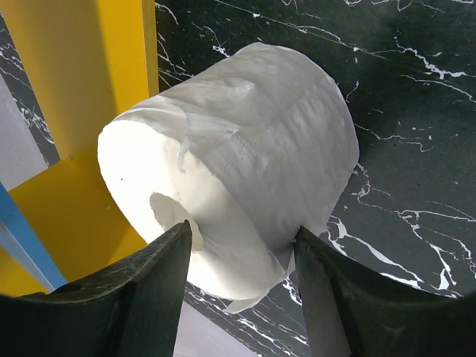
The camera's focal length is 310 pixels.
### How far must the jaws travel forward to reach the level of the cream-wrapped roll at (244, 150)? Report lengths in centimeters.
0.7 centimetres

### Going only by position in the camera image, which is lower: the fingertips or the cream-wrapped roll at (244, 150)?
the fingertips

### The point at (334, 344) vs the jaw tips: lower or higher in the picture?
lower

